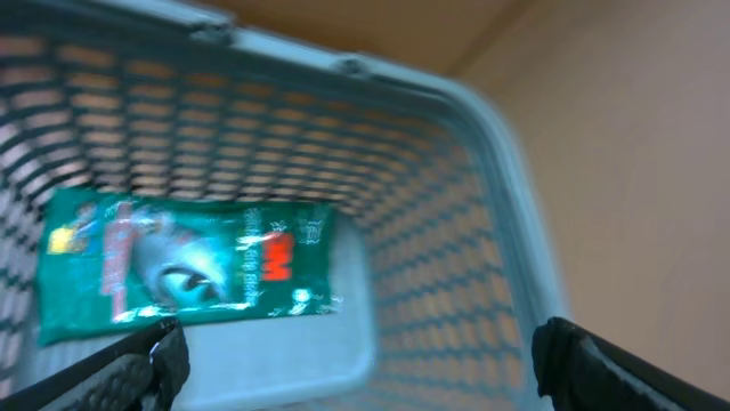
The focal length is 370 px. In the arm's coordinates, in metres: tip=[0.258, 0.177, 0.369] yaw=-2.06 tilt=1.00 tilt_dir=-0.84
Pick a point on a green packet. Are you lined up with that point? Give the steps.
Green packet: pixel (183, 268)
Where the gripper would land if lowered straight down: (201, 371)
Error right in the picture ≈ -0.039 m
Error up in the picture ≈ 0.095 m
Picture right, in the arm's axes = (cos(yaw), sin(yaw)) = (cos(-2.06), sin(-2.06)) = (-0.470, -0.883)
Picture up, in the arm's axes = (-sin(yaw), cos(yaw)) = (0.883, -0.470)
Move = error right × picture right + error up × picture up = -0.039 × (-0.470, -0.883) + 0.095 × (0.883, -0.470) = (0.102, -0.010) m
Target = tip + move = (0.258, 0.177) + (0.102, -0.010) = (0.360, 0.167) m
Distance to move = √(0.102² + (-0.010)²) = 0.102 m
Lined up (within 0.02 m)? 0.102 ≥ 0.02, so no
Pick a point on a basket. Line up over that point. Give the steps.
Basket: pixel (501, 206)
Where the gripper would land if lowered straight down: (201, 371)
Error right in the picture ≈ 0.202 m
Error up in the picture ≈ 0.137 m
Picture right, in the arm's axes = (cos(yaw), sin(yaw)) = (cos(-2.06), sin(-2.06)) = (-0.470, -0.883)
Picture up, in the arm's axes = (-sin(yaw), cos(yaw)) = (0.883, -0.470)
Move = error right × picture right + error up × picture up = 0.202 × (-0.470, -0.883) + 0.137 × (0.883, -0.470) = (0.026, -0.243) m
Target = tip + move = (0.258, 0.177) + (0.026, -0.243) = (0.284, -0.066) m
Distance to move = √(0.026² + (-0.243)²) = 0.244 m
Lined up already (within 0.02 m)? 0.244 ≥ 0.02, so no
